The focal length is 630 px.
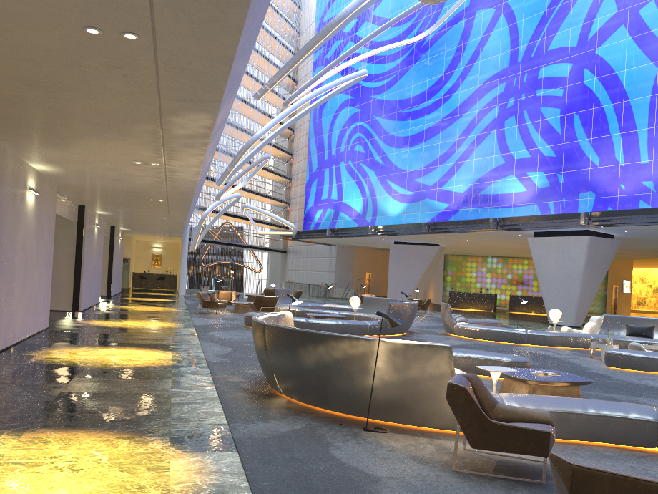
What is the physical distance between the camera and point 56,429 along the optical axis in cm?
608

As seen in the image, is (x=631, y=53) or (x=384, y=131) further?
(x=384, y=131)

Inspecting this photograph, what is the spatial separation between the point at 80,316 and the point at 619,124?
21.7 m

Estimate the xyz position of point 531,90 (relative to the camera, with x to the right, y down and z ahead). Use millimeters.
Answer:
(9521, -7328, 30198)

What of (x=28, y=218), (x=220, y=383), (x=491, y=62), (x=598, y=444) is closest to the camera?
(x=598, y=444)

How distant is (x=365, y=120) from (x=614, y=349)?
30.7 meters

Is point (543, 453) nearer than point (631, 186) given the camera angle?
Yes

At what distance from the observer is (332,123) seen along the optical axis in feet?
150

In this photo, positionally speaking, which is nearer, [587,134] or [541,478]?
[541,478]

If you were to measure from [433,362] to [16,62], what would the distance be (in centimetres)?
503

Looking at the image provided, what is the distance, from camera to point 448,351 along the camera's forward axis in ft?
21.8

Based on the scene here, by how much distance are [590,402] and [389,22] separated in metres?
24.1

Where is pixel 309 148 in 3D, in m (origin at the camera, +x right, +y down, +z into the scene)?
(-1.50, -7.48, 48.59)

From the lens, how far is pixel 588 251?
88.6 feet

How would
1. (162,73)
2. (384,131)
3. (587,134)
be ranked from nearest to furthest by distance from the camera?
(162,73) < (587,134) < (384,131)

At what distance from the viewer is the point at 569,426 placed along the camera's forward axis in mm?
6680

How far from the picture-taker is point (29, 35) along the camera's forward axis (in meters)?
5.22

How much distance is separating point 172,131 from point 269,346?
10.5 ft

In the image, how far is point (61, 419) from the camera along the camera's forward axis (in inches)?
255

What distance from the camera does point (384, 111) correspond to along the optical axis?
4043cm

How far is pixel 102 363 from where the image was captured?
10.2 meters

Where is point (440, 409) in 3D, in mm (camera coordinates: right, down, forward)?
(1198, 1742, 6735)

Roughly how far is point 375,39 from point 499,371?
37.4 metres
